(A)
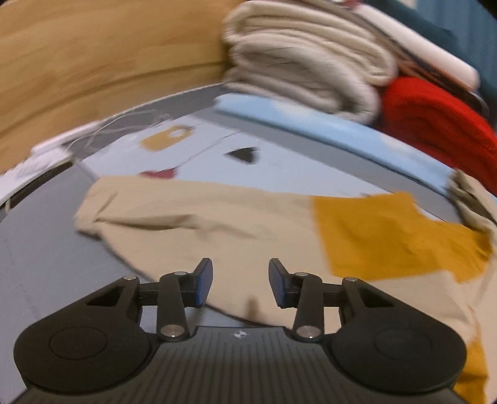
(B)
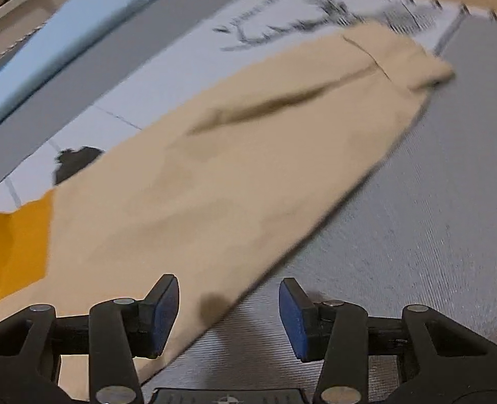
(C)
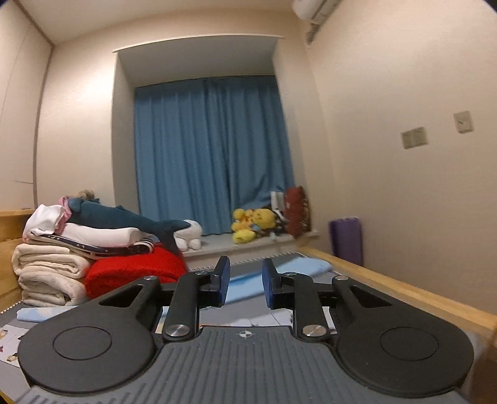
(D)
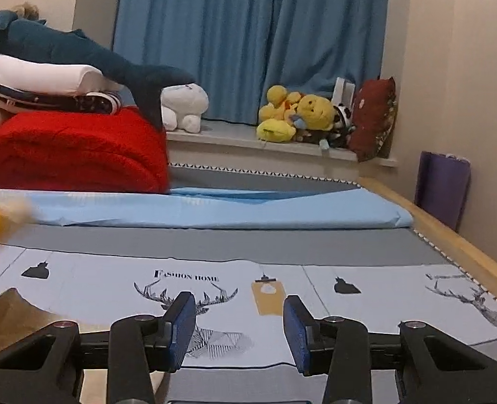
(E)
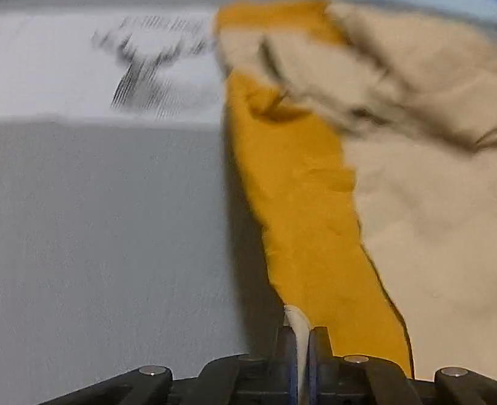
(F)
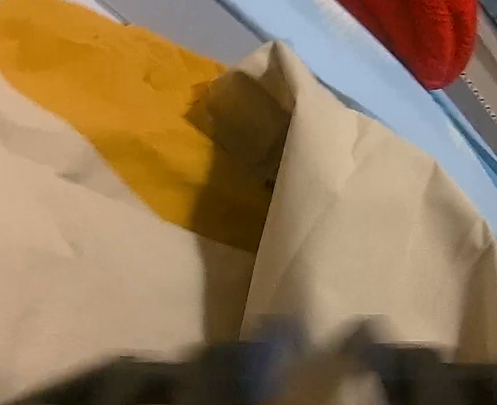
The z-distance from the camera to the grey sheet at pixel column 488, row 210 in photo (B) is 19.7 cm.
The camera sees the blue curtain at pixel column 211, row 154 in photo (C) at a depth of 231.1 cm.
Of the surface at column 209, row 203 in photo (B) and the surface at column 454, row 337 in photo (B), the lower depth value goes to the surface at column 454, row 337 in photo (B).
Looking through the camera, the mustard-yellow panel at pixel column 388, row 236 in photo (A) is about 25.2 cm away.
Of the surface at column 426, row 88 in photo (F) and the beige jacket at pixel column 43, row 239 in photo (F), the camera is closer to the beige jacket at pixel column 43, row 239 in photo (F).
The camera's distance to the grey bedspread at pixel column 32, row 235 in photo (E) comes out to 34.5 cm.
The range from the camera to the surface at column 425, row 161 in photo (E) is 43.7 cm.
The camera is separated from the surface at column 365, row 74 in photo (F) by 51.6 cm.
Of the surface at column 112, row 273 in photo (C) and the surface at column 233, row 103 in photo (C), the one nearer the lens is the surface at column 112, row 273 in photo (C).
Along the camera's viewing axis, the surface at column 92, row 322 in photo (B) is 8.4 cm out.
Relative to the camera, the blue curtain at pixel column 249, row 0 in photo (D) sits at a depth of 195.6 cm.
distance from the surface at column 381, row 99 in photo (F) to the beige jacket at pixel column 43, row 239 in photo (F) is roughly 45.5 cm
